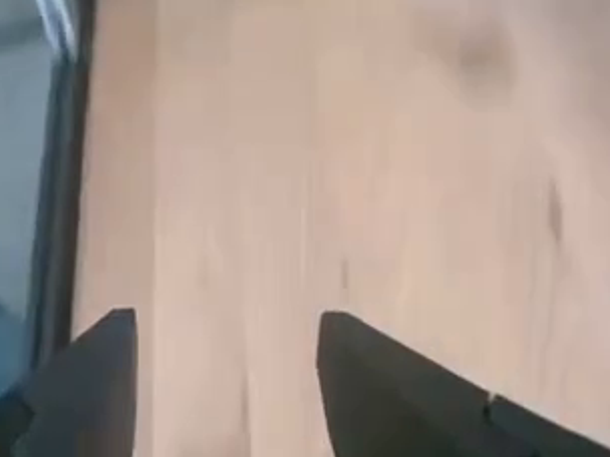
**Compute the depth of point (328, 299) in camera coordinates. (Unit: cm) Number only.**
31.1

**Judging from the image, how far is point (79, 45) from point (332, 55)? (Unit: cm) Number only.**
17.7

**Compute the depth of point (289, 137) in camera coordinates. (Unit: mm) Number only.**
356

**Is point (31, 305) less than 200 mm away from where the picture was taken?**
no

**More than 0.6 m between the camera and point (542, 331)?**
no

